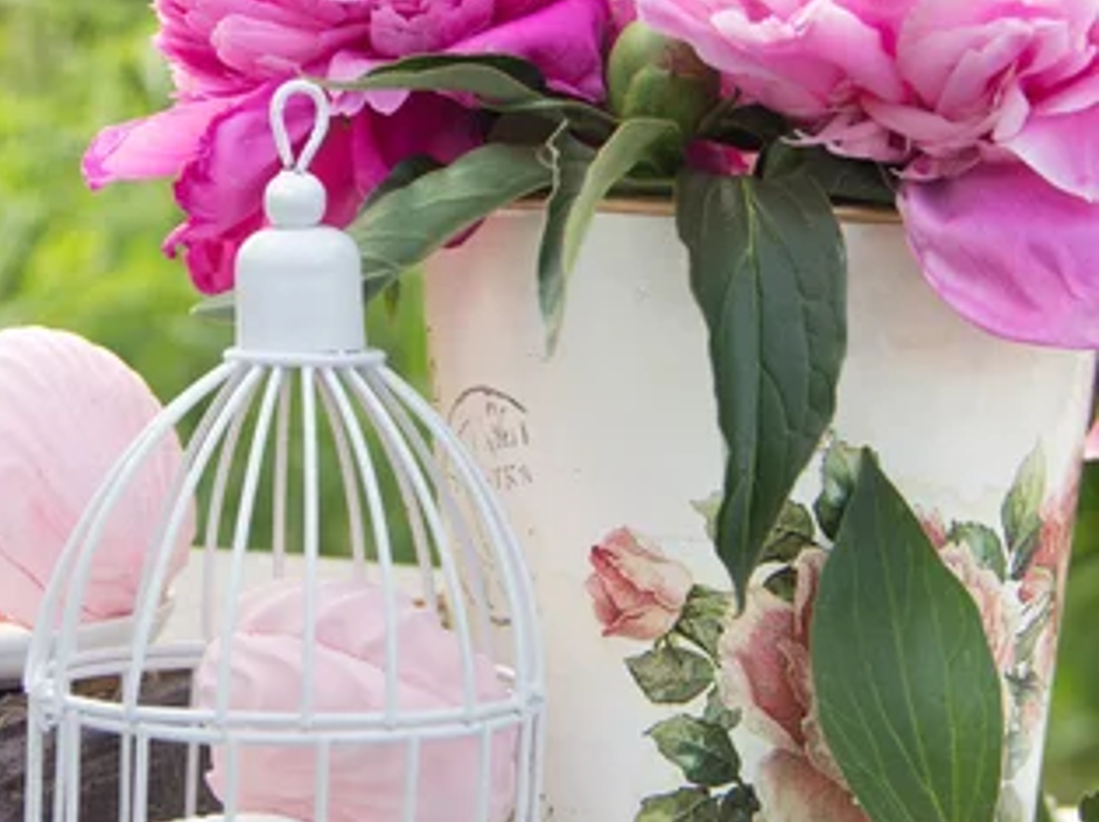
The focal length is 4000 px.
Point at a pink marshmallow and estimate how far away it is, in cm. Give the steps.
Pixel: (36, 470)
Edge pixels: (5, 330), (92, 620)
Span in pixels = √((92 - 5)² + (620 - 330)²) = 303 px
Actual span ≈ 4.7 cm
Depth = focal length · actual span / span in pixels = 4000 · 4.7 / 303 = 62.0 cm
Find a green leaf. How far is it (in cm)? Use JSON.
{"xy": [908, 690], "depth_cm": 58.4}
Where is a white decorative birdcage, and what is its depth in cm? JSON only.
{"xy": [288, 743], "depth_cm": 56.7}
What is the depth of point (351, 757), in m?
0.578
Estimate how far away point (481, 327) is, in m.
0.625
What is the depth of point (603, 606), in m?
0.610
